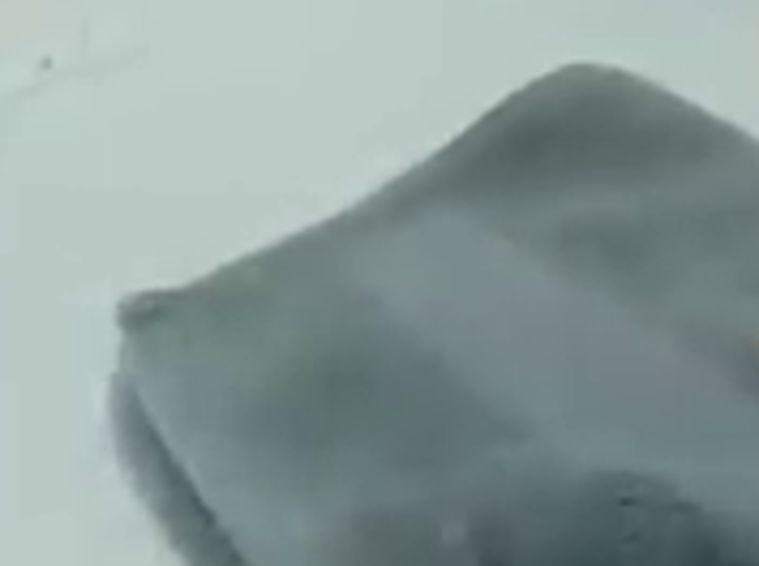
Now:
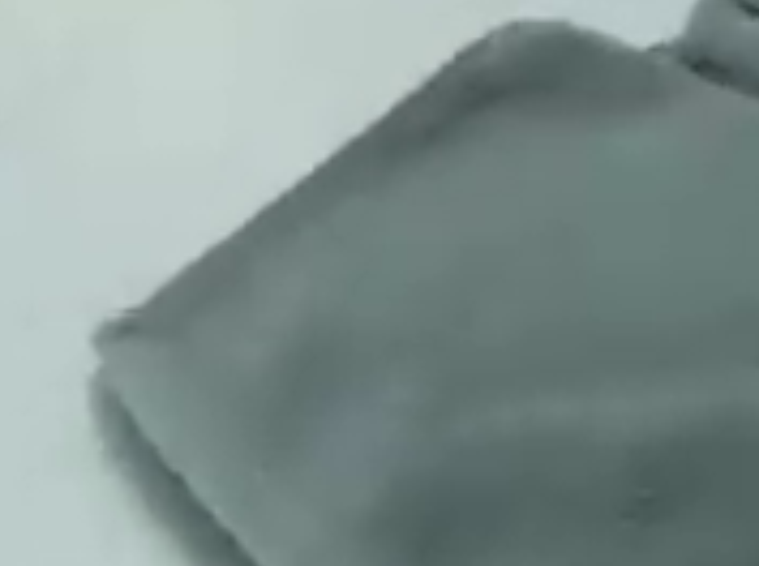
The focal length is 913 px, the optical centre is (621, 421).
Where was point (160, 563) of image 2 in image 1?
[172, 562]
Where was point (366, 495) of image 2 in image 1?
[382, 531]
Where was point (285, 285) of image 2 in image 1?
[322, 304]
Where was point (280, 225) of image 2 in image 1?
[324, 240]
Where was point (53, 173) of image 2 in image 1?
[101, 141]
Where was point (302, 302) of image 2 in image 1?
[337, 324]
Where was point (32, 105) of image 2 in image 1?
[86, 64]
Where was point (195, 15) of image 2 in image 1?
out of view
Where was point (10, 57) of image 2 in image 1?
[69, 9]
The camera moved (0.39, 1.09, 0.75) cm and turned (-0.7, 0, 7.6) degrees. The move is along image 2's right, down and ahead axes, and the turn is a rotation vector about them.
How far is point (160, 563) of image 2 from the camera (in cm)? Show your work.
In image 1: (172, 562)
Lens distortion: too large to triangulate
Depth by eye ~ 16.7 cm
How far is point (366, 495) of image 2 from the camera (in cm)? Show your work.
In image 1: (382, 531)
Lens distortion: small
Corrected for the turn = (382, 531) rotated by (0.7, 0, -7.6) degrees = (398, 550)
Parallax in y = 550 - 495 = 55 px
Pixels from centre = 550 - 421 = 129 px
Depth = (focal length * move down - pixels from centre * move ahead) / parallax = (913 * 1.09 - 129 * 0.75) / 55 = (995.17 - 96.75) / 55 = 898.42 / 55 = 16.3 cm
